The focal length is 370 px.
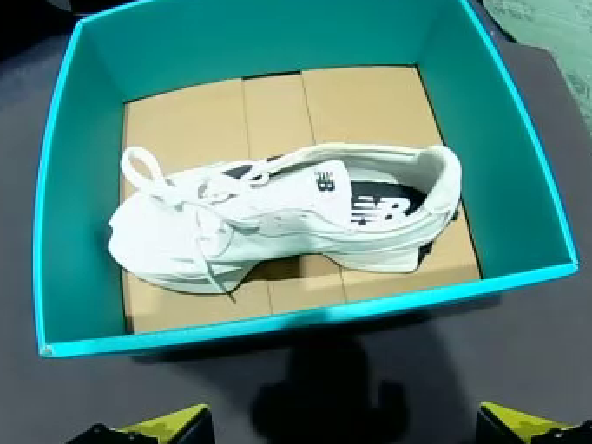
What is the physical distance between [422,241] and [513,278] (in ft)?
0.267

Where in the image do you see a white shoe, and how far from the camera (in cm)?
(285, 215), 24.7 cm

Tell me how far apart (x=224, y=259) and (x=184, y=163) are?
150 millimetres

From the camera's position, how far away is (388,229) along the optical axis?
25.1cm

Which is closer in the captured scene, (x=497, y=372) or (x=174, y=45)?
(x=497, y=372)

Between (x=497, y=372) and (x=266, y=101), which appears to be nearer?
(x=497, y=372)

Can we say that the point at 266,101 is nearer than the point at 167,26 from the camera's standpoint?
No

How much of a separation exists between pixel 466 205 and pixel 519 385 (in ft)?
0.658

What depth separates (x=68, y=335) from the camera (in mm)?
213

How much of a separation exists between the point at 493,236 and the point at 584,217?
0.642 feet

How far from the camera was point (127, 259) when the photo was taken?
280 millimetres

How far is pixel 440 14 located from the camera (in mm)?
329

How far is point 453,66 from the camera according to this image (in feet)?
1.085

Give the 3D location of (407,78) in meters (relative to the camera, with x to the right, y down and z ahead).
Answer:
(0.127, -0.178, 0.410)

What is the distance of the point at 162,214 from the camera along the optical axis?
273 millimetres

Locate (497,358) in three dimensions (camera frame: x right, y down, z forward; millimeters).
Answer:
(201, 133, 312)

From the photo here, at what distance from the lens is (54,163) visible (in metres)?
0.234

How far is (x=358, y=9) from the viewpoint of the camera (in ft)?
1.076
